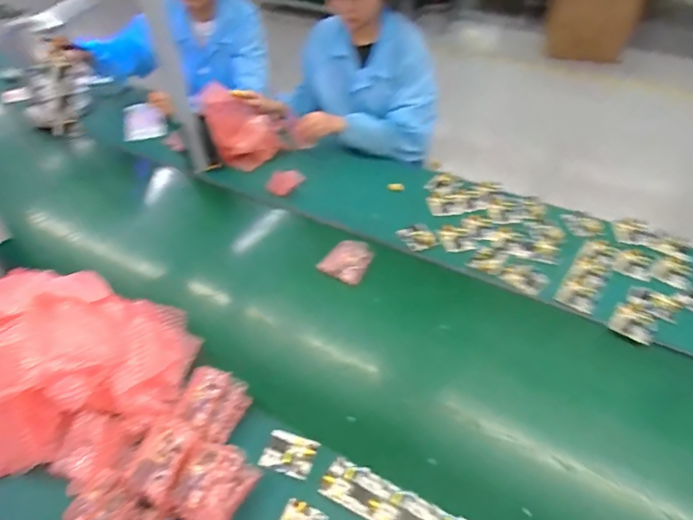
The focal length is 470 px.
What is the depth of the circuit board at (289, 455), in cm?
78.6
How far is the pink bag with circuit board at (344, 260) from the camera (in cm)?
110.5
